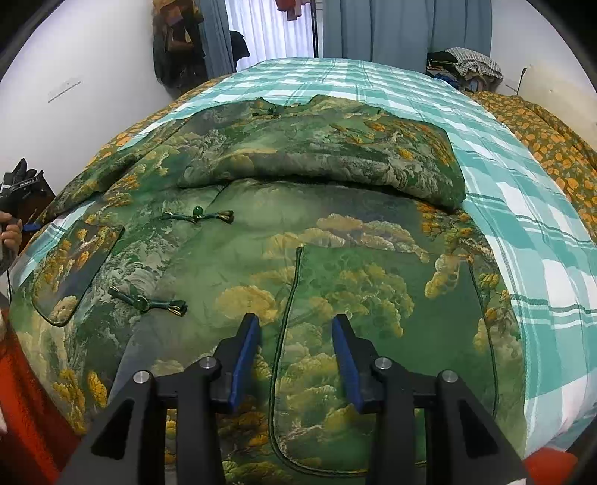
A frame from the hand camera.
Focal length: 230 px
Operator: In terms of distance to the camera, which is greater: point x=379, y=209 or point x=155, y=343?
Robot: point x=379, y=209
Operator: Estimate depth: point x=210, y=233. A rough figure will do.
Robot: 0.17 m
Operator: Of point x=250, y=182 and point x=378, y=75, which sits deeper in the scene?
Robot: point x=378, y=75
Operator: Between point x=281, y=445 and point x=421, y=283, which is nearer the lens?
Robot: point x=281, y=445
